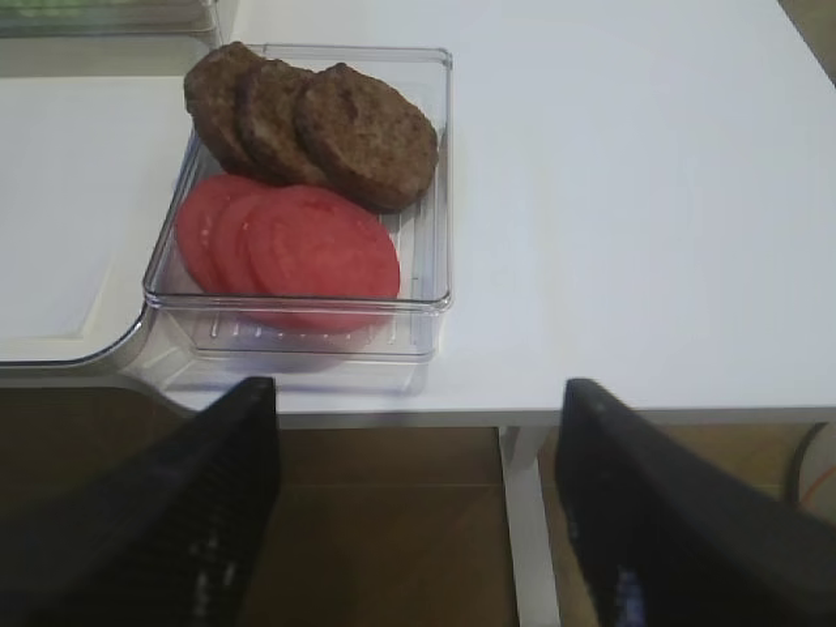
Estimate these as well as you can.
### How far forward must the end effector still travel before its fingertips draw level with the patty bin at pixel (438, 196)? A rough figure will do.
266 millimeters

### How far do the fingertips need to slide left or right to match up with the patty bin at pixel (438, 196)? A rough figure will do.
Right: 12 millimeters

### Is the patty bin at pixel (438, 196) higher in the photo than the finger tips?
Yes

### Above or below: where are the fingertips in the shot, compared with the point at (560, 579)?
Above

